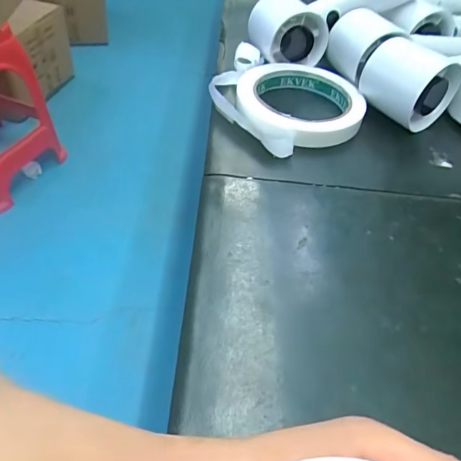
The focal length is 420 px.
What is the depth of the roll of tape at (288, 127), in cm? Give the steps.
Opposite edges: (227, 119), (361, 95)
Real span ~ 11.4 cm
Apparent span = sqrt((361 - 227)**2 + (119 - 95)**2) = 136 px
Depth = focal length * real span / apparent span = 420 * 11.4 / 136 = 35.2 cm
